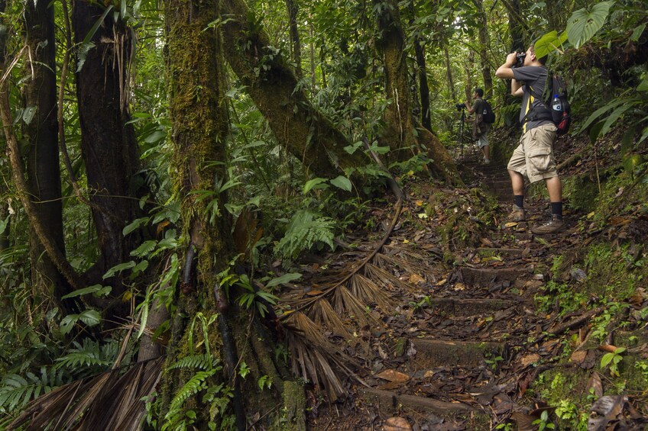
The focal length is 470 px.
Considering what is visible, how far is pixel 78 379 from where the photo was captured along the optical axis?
2.96 meters

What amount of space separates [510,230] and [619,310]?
250cm

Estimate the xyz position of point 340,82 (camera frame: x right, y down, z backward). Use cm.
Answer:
(27, -217, -761)

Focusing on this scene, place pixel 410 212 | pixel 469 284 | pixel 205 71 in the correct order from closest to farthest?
pixel 205 71 → pixel 469 284 → pixel 410 212

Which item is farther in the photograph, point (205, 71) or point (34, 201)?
point (34, 201)

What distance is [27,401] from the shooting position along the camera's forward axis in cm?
279

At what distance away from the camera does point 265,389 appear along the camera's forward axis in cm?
267

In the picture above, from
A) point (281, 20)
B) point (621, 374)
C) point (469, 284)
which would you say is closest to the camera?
point (621, 374)

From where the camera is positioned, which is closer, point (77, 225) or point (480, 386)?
point (480, 386)

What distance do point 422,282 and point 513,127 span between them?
293 inches

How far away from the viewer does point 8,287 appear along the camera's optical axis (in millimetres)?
3568

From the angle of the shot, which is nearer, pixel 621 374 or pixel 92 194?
pixel 621 374

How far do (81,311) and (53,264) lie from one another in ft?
1.38

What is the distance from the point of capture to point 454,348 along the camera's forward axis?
3.24 meters

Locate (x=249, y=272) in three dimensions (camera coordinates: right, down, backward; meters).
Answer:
(-0.48, 0.37, -3.01)

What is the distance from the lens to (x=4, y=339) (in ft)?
10.6

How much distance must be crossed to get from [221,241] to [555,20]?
617cm

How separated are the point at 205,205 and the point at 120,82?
1480 millimetres

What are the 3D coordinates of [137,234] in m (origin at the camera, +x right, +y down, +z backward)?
(-1.55, 0.16, -3.87)

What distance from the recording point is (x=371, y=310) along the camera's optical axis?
3.99 metres

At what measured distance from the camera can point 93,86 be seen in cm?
383

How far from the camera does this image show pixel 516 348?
3094 mm

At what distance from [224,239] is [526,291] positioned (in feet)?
8.28
